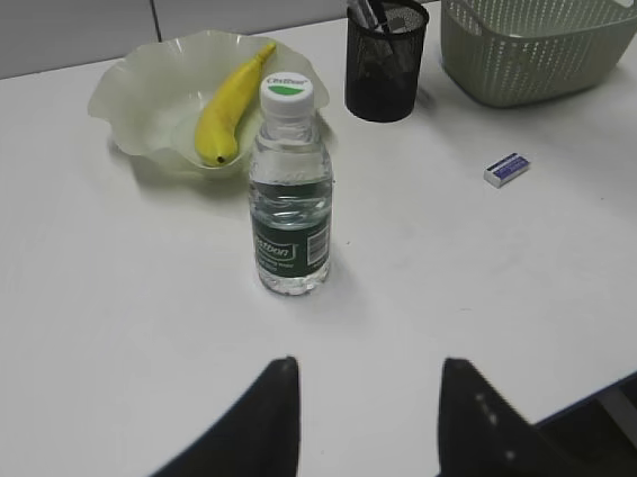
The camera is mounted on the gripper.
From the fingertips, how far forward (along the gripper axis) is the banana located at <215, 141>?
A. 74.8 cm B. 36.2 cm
B.
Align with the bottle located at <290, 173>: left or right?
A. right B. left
B.
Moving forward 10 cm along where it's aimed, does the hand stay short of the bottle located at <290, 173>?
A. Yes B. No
A.
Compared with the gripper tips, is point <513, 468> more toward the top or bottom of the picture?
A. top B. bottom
B.
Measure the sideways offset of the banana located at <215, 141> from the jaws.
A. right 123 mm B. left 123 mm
B.
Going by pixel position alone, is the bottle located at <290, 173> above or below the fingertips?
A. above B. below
A.
